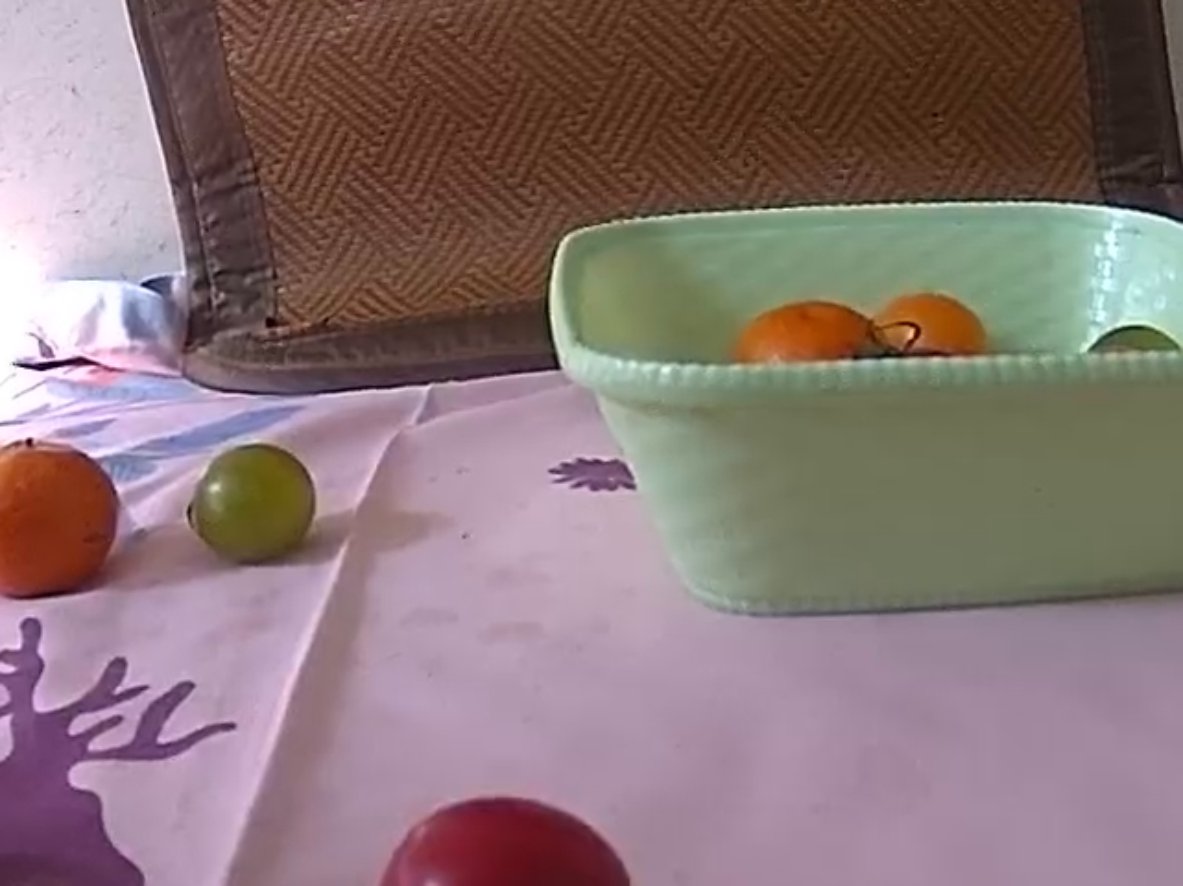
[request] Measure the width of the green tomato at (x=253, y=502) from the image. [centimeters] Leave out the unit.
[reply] 3
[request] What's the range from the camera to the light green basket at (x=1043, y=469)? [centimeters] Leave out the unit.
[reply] 24
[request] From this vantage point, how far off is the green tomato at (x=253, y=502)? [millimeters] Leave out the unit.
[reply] 305
